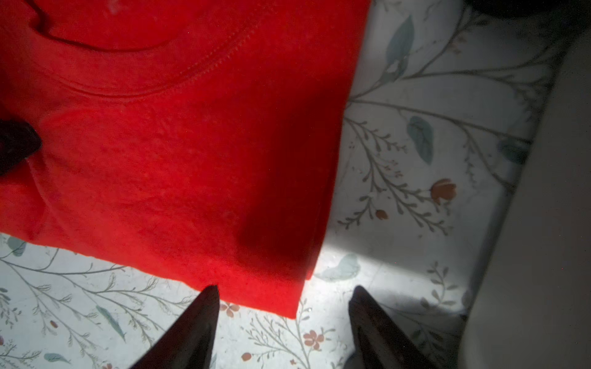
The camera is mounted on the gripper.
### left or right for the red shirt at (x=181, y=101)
Left.

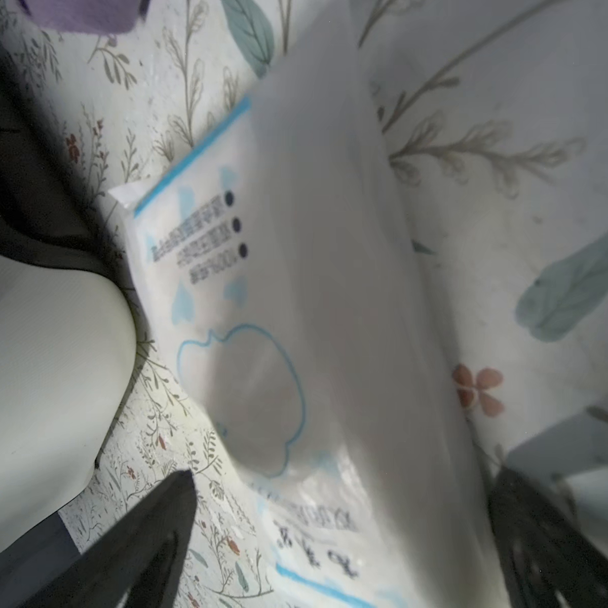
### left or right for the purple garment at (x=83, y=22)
Left.

